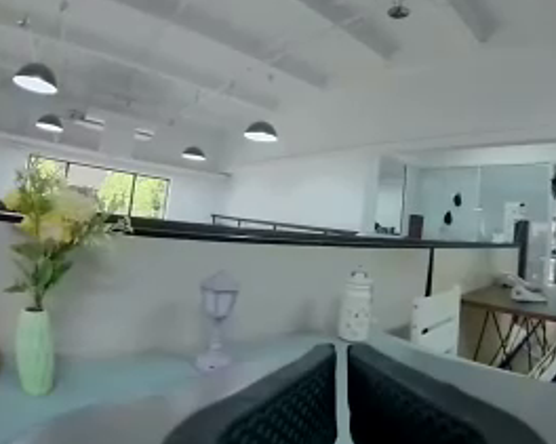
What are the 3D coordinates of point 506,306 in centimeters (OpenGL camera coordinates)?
(107.5, -43.2, -127.6)

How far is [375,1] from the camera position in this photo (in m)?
2.412

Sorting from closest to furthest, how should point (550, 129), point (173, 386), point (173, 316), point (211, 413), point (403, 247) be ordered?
point (211, 413)
point (173, 386)
point (173, 316)
point (403, 247)
point (550, 129)

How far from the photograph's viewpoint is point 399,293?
1.034 metres

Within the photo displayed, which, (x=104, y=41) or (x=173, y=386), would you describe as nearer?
(x=173, y=386)

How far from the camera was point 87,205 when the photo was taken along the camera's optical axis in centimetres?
44.5

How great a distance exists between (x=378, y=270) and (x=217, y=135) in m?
4.054

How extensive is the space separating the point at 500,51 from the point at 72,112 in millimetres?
5199

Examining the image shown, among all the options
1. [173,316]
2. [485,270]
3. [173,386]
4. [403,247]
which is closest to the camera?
[173,386]

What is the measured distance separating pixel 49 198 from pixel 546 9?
3.552 meters

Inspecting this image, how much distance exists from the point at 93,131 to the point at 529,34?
5.262 meters

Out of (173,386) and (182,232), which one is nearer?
(173,386)

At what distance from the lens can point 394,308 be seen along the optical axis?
1.024 m

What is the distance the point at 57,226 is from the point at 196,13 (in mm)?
3342

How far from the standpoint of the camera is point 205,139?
4500 mm

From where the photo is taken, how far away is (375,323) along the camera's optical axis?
3.174 feet

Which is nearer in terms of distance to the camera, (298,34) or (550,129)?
(550,129)

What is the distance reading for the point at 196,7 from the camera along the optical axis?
280.5cm

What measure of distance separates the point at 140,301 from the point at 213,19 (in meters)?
3.329

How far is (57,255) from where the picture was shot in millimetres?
413

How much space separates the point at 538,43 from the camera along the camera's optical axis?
2.264 meters

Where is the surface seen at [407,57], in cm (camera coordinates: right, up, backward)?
(142.6, 185.5, -309.2)

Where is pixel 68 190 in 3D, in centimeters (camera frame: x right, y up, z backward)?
(-30.4, 4.0, -42.9)
